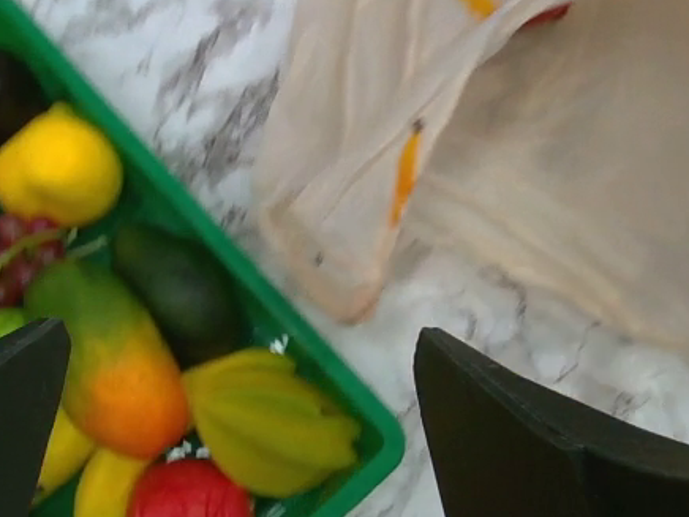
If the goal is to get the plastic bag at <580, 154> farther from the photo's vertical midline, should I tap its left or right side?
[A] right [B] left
[B]
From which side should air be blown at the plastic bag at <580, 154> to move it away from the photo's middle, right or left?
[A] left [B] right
[A]
